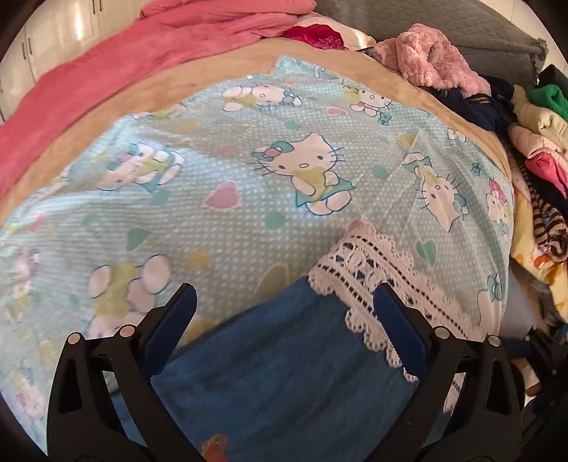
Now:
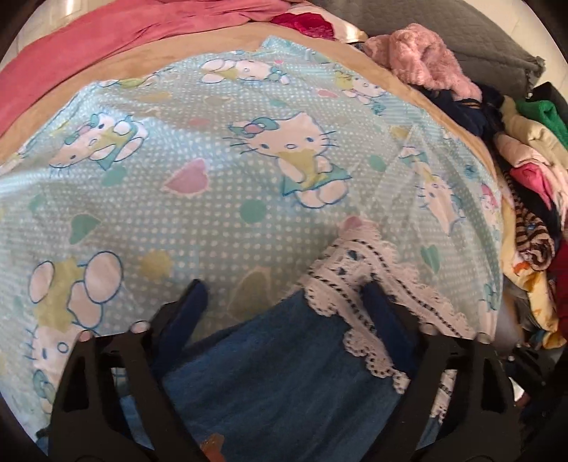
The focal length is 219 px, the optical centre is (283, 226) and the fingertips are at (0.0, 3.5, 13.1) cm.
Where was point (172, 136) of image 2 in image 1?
[206, 163]
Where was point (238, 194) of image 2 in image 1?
[262, 208]
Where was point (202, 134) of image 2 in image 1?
[231, 162]
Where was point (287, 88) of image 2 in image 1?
[299, 110]
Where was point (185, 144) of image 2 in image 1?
[217, 169]
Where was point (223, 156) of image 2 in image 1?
[248, 178]
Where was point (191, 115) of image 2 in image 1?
[219, 144]
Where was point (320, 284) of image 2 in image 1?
[320, 270]
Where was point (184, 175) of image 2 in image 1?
[219, 194]
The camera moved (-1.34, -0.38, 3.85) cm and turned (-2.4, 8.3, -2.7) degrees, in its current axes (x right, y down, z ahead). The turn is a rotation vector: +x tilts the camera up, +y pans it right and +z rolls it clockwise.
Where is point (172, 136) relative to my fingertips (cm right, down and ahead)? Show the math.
Match in image 1: (206, 163)
Lens distortion: too large to triangulate
Depth ≈ 14.4 cm
Right of the camera ≈ -8.6 cm
Down from the camera ≈ -7.0 cm
Offset = (right, down, depth) - fingertips = (-8.6, -7.0, 14.4) - (0.0, 3.5, 13.1) = (-8.6, -10.5, 1.3) cm
If I closed now, would that point be between the fingertips? no
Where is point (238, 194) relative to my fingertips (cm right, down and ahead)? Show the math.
Match in image 1: (262, 208)
Lens distortion: small
Corrected for the turn = (262, 208) rotated by (2.4, -8.3, 2.7) degrees = (230, 196)
Parallax in x = 230 - 238 = -8 px, too small to triangulate
Depth ≈ 13.9 cm
Right of the camera = (x - centre x) × depth / focal length = (238 - 283) × 13.9 / 219 = -2.9 cm
Down from the camera = (y - centre y) × depth / focal length = (194 - 226) × 13.9 / 219 = -2.0 cm
Offset = (right, down, depth) - fingertips = (-2.9, -2.0, 13.9) - (0.0, 3.5, 13.1) = (-2.9, -5.5, 0.8) cm
If I closed now, would that point be between the fingertips? no
